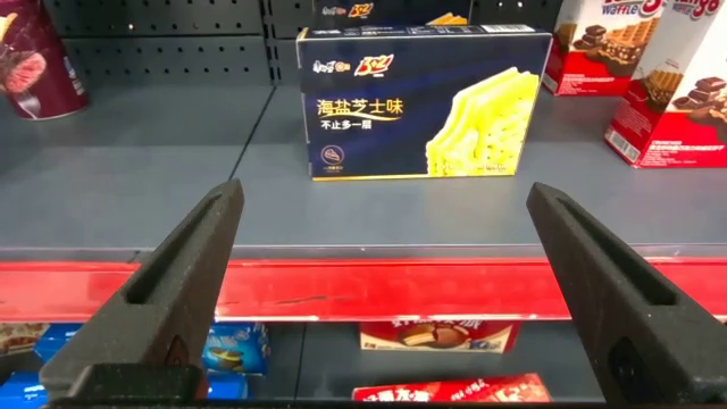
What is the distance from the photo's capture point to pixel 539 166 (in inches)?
11.46

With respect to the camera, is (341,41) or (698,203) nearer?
(341,41)

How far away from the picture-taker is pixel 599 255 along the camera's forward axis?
3.53 inches

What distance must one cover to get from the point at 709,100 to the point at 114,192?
16.63 inches

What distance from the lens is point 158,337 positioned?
0.07 m

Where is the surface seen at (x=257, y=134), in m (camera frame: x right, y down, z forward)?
(-0.094, -0.063, 0.344)

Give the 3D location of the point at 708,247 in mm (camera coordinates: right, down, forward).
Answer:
(206, 26, 217)

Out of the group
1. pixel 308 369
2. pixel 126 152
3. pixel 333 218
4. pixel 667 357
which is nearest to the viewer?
pixel 667 357

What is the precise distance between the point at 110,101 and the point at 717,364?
0.50 meters

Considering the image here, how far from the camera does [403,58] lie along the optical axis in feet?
0.75

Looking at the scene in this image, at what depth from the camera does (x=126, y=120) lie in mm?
370

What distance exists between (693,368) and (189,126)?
1.257ft

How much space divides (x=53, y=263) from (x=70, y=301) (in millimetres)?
27

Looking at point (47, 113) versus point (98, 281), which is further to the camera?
point (47, 113)

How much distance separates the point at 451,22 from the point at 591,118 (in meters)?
0.17

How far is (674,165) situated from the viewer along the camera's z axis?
27.7 centimetres

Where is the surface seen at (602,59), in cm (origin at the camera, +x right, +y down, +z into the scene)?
(24.7, -14.5, 37.3)

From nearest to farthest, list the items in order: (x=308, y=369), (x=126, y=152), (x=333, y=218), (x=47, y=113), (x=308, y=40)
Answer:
(x=308, y=40) → (x=333, y=218) → (x=126, y=152) → (x=47, y=113) → (x=308, y=369)

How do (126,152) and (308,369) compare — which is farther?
(308,369)

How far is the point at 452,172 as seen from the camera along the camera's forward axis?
28.0 cm

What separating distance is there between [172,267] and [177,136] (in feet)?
0.97

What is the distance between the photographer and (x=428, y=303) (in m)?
0.22

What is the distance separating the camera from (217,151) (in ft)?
1.05
